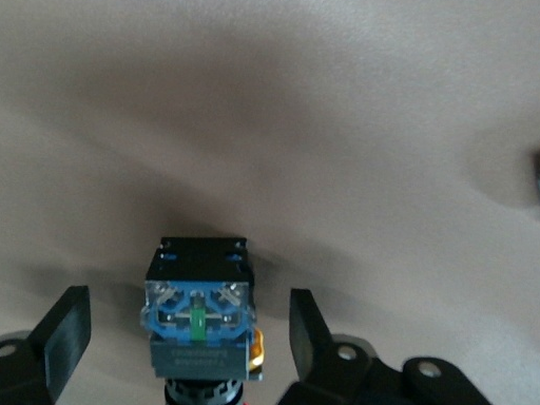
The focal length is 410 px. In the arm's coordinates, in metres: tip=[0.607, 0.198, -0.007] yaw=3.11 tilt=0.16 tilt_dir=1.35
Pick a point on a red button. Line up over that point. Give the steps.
Red button: at (196, 316)
Where the gripper would land: (193, 303)
Gap right in the image ~ 0.004 m
Gap up in the image ~ 0.017 m (as if seen from straight overhead; perspective puts the point's pixel below the landing spot)
Image right, in the arm's axes = (cos(yaw), sin(yaw)) = (cos(3.11), sin(3.11)) = (-1.000, 0.032)
Image up, in the arm's axes = (-sin(yaw), cos(yaw)) = (-0.032, -1.000)
Move = gap right * image right + gap up * image up = 0.004 * (-1.000, 0.032) + 0.017 * (-0.032, -1.000) = (-0.005, -0.017) m
New position = tip + move = (0.607, 0.198) + (-0.005, -0.017) = (0.602, 0.181) m
Length of the move = sqrt((-0.005)**2 + (-0.017)**2) = 0.018 m
Lined up before the move (within 0.02 m)? 0.018 < 0.02, so yes
